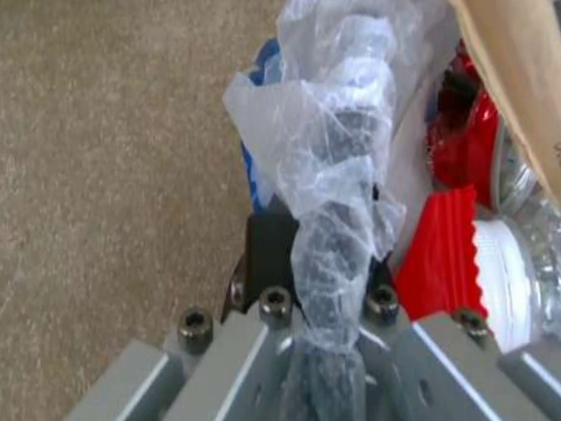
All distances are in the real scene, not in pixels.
Question: From the spot at (252, 351), how far is the spot at (386, 59)?
Answer: 86 millimeters

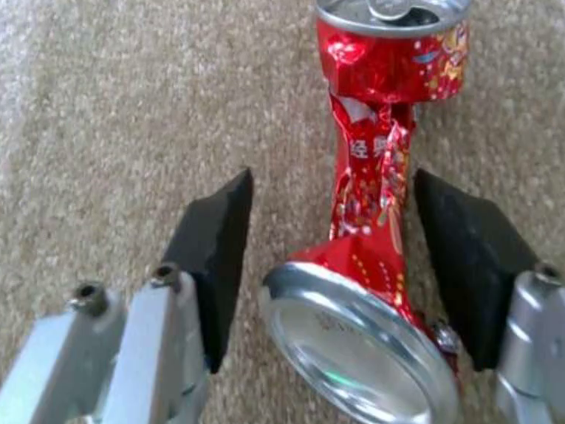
Question: From the spot at (120, 141), how far is the spot at (168, 81)?
Answer: 31 millimeters

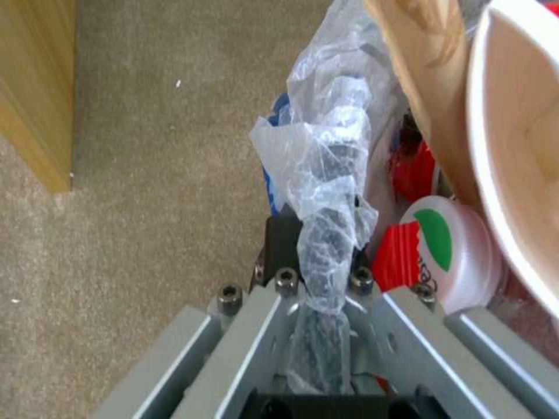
Question: From the spot at (312, 110), how far is the spot at (476, 392)?
Answer: 109 millimeters

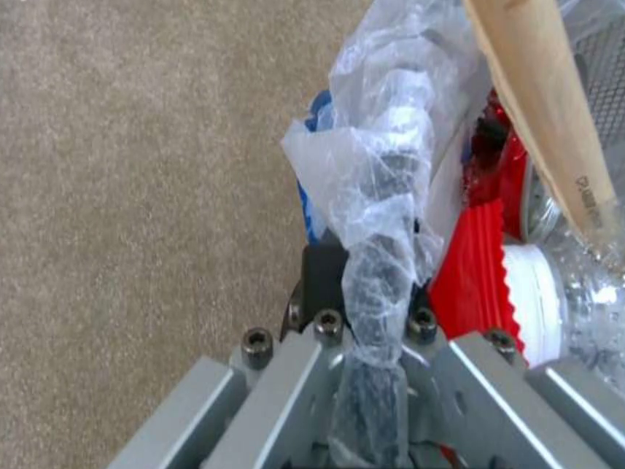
Question: From the spot at (126, 194), how far is the spot at (233, 235)?
Answer: 116 millimeters

